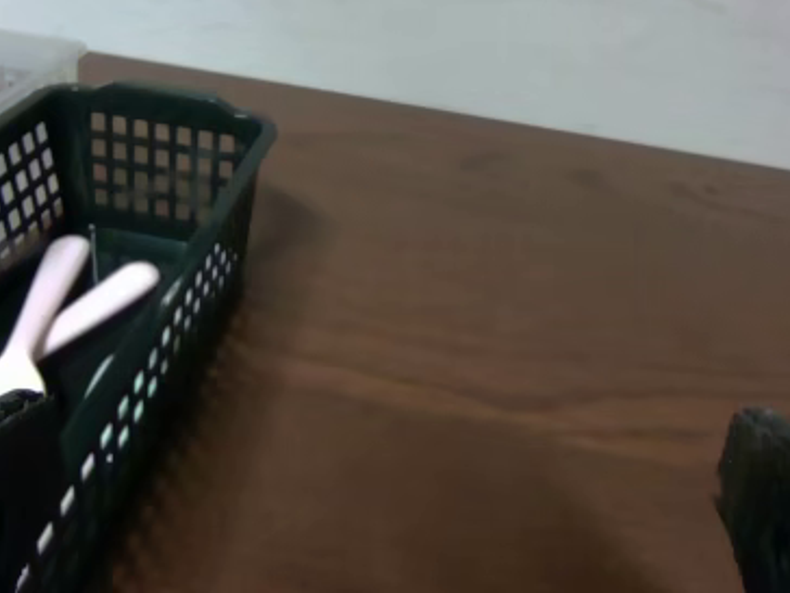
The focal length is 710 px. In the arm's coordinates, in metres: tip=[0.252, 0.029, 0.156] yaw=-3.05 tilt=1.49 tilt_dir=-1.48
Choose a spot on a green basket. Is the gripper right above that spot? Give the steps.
Green basket: pixel (166, 137)
Where the gripper would land: below the picture
Error right in the picture ≈ -0.123 m
Error up in the picture ≈ 0.303 m
Picture right, in the arm's axes = (cos(yaw), sin(yaw)) = (cos(-3.05), sin(-3.05)) = (-0.996, -0.091)
Picture up, in the arm's axes = (-sin(yaw), cos(yaw)) = (0.091, -0.996)
Move = error right × picture right + error up × picture up = -0.123 × (-0.996, -0.091) + 0.303 × (0.091, -0.996) = (0.150, -0.291) m
Target = tip + move = (0.252, 0.029) + (0.150, -0.291) = (0.402, -0.262) m
Distance to move = √(0.150² + (-0.291)²) = 0.327 m
Lined up (within 0.02 m)? 0.327 ≥ 0.02, so no
